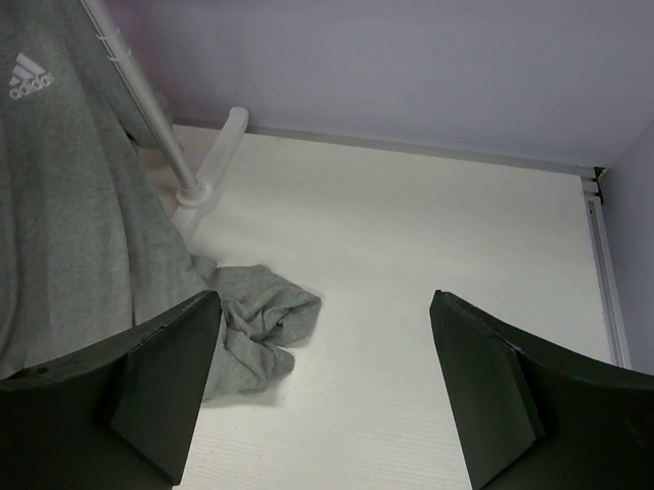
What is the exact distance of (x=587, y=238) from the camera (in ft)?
1.890

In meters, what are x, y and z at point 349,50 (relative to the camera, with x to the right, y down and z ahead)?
(0.037, -0.271, 0.562)

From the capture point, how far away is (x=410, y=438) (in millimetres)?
449

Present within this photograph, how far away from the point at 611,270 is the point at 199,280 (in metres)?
0.570

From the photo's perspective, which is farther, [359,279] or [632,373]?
[359,279]

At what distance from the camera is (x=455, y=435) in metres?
0.450

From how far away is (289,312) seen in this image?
20.22 inches

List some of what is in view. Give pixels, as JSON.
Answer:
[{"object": "t-shirt", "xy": [73, 204]}]

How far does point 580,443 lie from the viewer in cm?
6.1

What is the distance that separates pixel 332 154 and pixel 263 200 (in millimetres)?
142

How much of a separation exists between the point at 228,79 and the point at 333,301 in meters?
0.395

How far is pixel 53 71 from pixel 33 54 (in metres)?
0.022

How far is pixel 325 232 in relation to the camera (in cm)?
58.9

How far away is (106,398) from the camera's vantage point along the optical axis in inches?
2.95

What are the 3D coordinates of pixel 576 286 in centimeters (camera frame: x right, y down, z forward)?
(34.2, 5.8, 53.9)

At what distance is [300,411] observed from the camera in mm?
466

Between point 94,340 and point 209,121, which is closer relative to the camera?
point 94,340

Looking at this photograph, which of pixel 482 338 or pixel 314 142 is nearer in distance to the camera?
pixel 482 338
